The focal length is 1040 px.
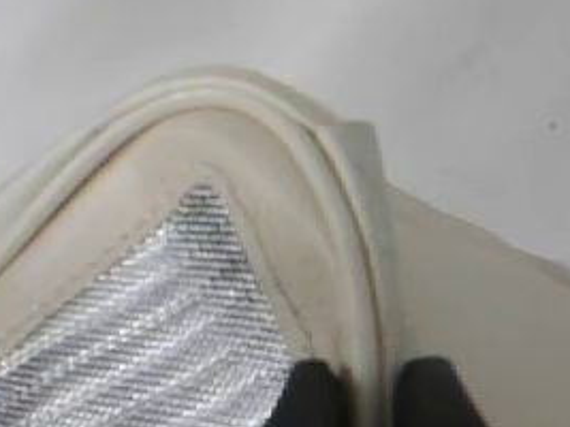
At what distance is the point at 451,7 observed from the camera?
0.297 metres

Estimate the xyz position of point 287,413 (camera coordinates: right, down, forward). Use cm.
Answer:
(0.0, 1.9, 10.2)

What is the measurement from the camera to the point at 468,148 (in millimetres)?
283

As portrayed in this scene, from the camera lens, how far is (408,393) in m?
0.104

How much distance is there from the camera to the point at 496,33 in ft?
0.936

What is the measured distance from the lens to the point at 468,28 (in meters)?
0.292

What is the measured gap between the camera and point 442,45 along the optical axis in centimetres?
29.5

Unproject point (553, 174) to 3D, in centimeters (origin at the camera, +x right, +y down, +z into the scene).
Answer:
(6.9, -1.0, 26.5)

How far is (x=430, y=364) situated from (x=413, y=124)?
0.622 ft

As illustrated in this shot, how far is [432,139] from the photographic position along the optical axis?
291 mm

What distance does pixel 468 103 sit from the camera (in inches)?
11.25

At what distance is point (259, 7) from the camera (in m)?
0.344

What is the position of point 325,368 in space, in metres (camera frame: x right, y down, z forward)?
(0.004, 0.017, 0.112)
